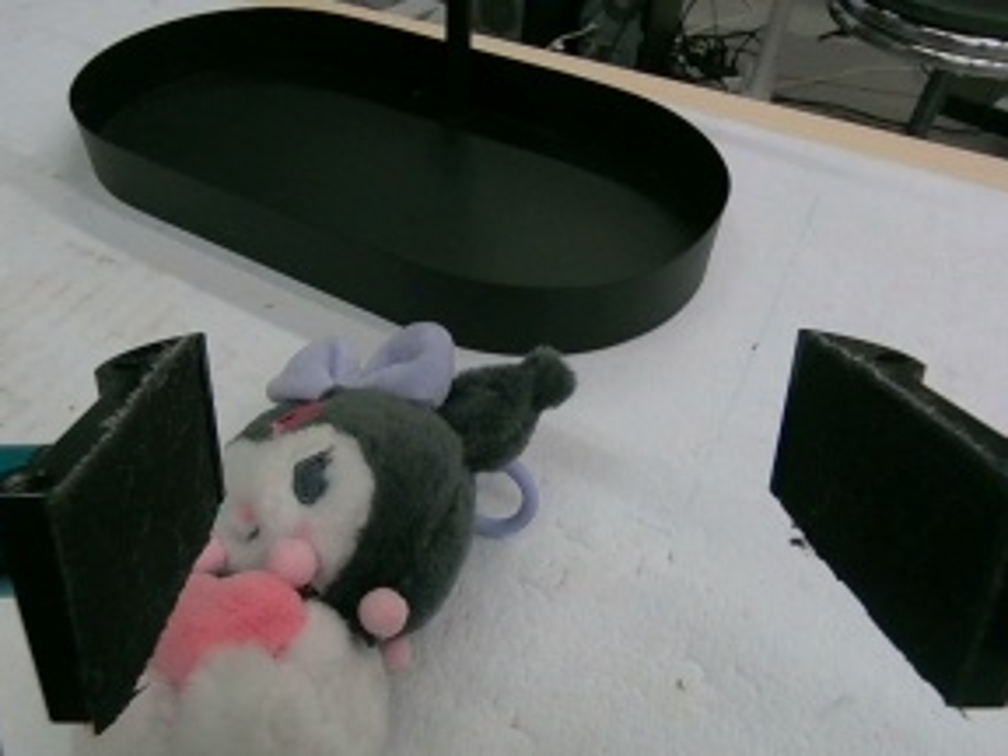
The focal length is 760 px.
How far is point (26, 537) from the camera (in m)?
0.07
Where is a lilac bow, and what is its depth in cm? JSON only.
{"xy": [407, 369], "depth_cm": 18.3}
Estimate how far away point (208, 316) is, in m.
0.28
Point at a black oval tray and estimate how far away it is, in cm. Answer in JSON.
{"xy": [446, 180], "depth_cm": 33.6}
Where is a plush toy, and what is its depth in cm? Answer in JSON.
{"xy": [243, 743], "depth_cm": 12.2}
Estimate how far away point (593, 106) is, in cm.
33.9
